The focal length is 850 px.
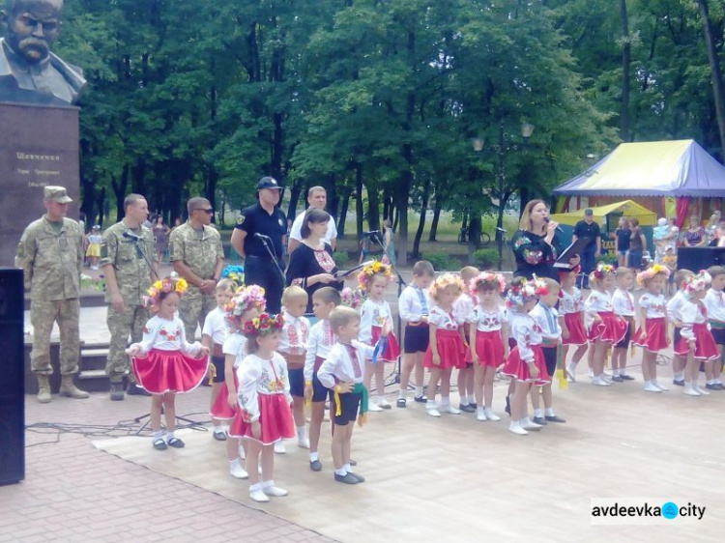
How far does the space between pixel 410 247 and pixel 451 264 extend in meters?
12.1

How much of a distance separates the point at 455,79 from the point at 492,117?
181 cm

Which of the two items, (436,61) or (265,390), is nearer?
(265,390)

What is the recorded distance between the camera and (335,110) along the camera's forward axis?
29172mm

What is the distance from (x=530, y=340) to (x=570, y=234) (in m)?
20.2

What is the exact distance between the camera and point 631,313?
10508 millimetres

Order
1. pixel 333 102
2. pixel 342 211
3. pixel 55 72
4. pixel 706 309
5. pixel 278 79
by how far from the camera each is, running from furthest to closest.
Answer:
1. pixel 342 211
2. pixel 278 79
3. pixel 333 102
4. pixel 55 72
5. pixel 706 309

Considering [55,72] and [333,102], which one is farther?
[333,102]

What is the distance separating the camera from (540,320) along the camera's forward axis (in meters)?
8.12

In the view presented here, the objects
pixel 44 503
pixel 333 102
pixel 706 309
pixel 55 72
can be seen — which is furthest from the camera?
pixel 333 102

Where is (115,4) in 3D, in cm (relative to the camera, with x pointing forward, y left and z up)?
(3412, 986, 1067)

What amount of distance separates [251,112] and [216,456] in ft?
92.7

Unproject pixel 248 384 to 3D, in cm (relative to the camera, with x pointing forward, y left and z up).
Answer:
(574, 76, -76)

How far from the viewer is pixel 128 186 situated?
142ft

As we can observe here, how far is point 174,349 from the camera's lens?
7215 millimetres

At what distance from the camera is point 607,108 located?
1427 inches

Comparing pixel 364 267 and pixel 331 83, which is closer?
pixel 364 267

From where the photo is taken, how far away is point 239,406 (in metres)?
5.81

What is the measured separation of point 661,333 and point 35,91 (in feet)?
29.2

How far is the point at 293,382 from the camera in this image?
7.20 metres

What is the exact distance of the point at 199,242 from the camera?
918 cm

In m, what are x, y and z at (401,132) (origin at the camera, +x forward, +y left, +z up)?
(29.39, -1.35, 4.77)

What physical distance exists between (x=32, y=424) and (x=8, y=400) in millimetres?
1784
